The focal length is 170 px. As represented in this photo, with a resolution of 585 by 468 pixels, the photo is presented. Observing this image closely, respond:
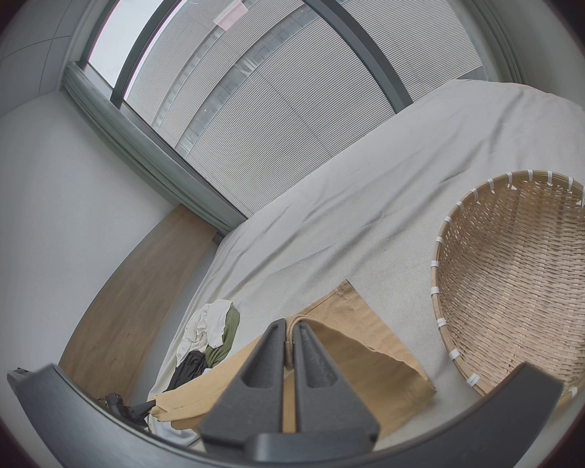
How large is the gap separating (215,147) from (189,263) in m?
0.836

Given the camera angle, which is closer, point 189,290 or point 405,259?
point 405,259

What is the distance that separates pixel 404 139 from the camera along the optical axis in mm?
501

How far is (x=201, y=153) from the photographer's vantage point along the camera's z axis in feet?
3.595

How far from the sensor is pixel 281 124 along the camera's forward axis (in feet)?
3.085

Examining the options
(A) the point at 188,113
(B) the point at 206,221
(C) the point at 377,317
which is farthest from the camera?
(B) the point at 206,221

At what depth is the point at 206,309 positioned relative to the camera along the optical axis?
54.2cm

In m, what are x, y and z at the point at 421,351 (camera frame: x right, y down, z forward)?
(0.165, 0.150, 0.161)

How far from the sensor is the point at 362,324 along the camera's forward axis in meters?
0.245

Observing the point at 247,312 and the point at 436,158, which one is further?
the point at 247,312

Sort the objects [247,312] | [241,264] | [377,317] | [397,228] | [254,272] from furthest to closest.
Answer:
[241,264], [254,272], [247,312], [397,228], [377,317]

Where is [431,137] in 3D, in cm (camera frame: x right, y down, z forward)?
(43.3, -29.4, 39.6)

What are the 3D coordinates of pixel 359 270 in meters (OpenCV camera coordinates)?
(0.132, 0.072, 0.322)

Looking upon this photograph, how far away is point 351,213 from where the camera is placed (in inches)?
17.83

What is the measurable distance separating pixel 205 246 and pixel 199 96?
1.079 metres

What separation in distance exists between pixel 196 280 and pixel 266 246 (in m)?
0.752

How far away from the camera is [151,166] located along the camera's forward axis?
3.244 feet

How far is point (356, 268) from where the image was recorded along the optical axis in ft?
1.082

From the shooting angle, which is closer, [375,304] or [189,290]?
[375,304]

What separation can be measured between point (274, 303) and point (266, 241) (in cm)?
34.2

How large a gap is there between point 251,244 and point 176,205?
89.9 cm

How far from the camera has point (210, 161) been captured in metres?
1.129

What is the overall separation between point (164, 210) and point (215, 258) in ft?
1.975
